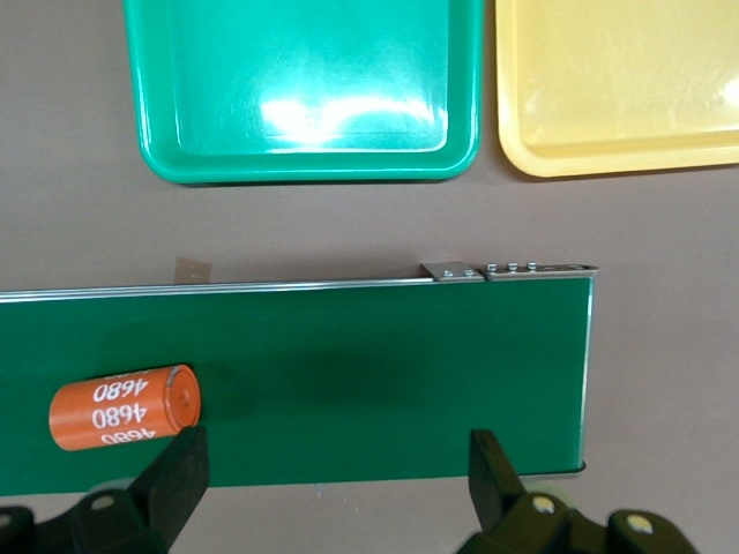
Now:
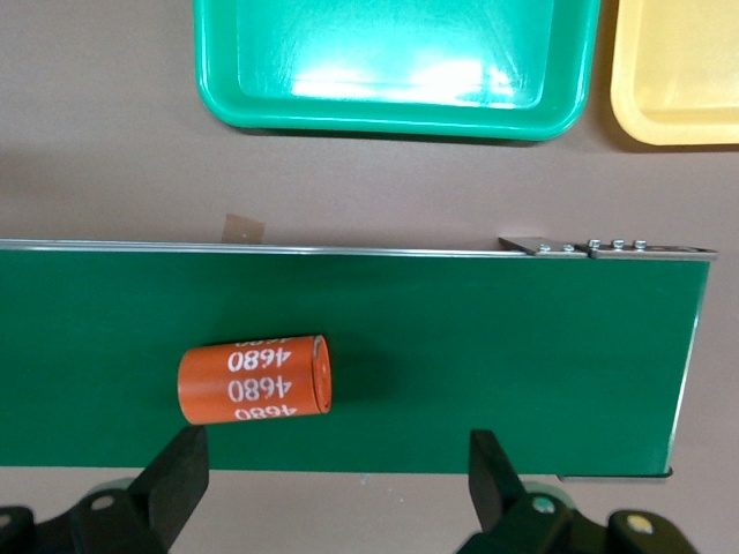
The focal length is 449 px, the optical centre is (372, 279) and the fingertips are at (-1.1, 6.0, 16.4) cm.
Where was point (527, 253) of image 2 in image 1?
[433, 279]
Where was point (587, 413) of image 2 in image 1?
[501, 419]
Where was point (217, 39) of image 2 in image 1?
[155, 108]
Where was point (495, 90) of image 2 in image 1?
[404, 137]
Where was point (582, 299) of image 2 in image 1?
[483, 317]
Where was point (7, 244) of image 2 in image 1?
out of view
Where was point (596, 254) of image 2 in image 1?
[491, 277]
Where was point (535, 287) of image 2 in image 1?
[439, 310]
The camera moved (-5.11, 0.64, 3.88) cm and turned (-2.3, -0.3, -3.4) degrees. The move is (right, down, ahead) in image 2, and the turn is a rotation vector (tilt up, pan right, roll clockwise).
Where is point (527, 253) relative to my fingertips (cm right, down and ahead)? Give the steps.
Match in image 1: (433, 279)
Lens distortion: small
With the camera's turn undone = (433, 279) rotated by (2.3, 0.3, 3.4) degrees = (436, 265)
Parallax in x = 436 - 527 = -91 px
Pixels from centre = 436 - 372 = 64 px
Depth = (focal length * move right - pixels from centre * move ahead) / parallax = (449 * (-5.11) - 64 * 3.88) / (-91) = (-2294.39 - 248.32) / (-91) = -2542.71 / (-91) = 27.9 cm
Right of the camera = (x - centre x) * depth / focal length = (527 - 372) * 27.9 / 449 = 9.6 cm
Down from the camera = (y - centre y) * depth / focal length = (253 - 279) * 27.9 / 449 = -1.6 cm
From the fingertips = (right, down, depth) - fingertips = (9.6, -1.6, 27.9) - (-1.1, 6.0, 16.4) = (10.7, -7.6, 11.5) cm
Would the fingertips close on that exact spot? no
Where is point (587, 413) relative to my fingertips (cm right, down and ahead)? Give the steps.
Match in image 1: (501, 419)
Lens distortion: small
With the camera's turn undone = (501, 419) rotated by (2.3, 0.3, 3.4) degrees = (494, 407)
Parallax in x = 494 - 587 = -93 px
Pixels from centre = 494 - 372 = 122 px
Depth = (focal length * move right - pixels from centre * move ahead) / parallax = (449 * (-5.11) - 122 * 3.88) / (-93) = (-2294.39 - 473.36) / (-93) = -2767.75 / (-93) = 29.8 cm
Right of the camera ~ 14.4 cm
Down from the camera ~ 9.0 cm
From the fingertips = (right, down, depth) - fingertips = (14.4, 9.0, 29.8) - (-1.1, 6.0, 16.4) = (15.5, 3.0, 13.4) cm
Would the fingertips close on that exact spot? no
